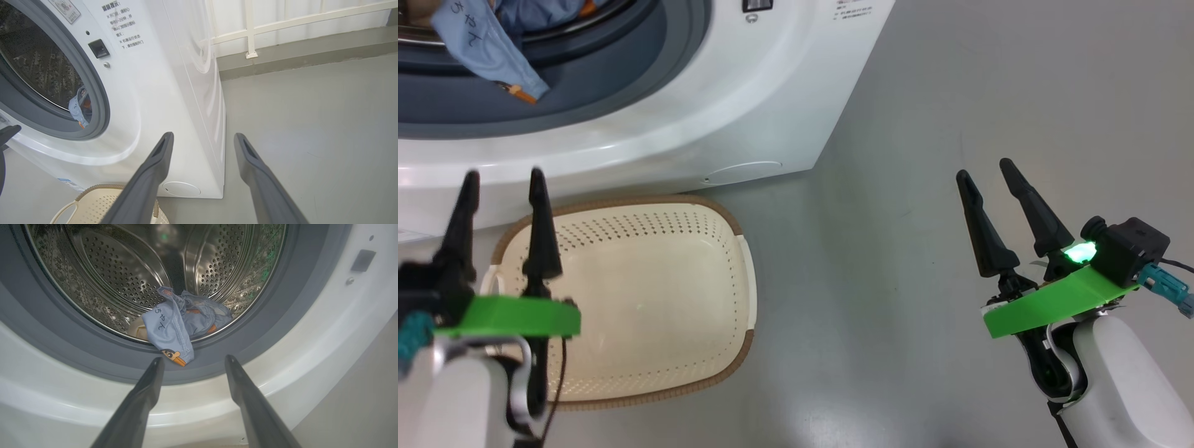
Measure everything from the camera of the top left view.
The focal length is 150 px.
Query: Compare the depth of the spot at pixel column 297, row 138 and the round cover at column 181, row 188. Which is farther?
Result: The spot at pixel column 297, row 138.
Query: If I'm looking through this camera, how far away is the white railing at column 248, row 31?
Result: Roughly 75.5 cm.
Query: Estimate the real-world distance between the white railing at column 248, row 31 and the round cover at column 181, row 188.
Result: Roughly 75.9 cm.
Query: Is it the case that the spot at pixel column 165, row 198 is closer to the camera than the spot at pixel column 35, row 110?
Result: No.
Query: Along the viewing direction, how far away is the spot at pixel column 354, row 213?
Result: Roughly 30.7 cm.
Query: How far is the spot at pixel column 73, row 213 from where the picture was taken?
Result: Roughly 38.3 cm.
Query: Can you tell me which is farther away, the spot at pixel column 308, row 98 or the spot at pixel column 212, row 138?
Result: The spot at pixel column 308, row 98.
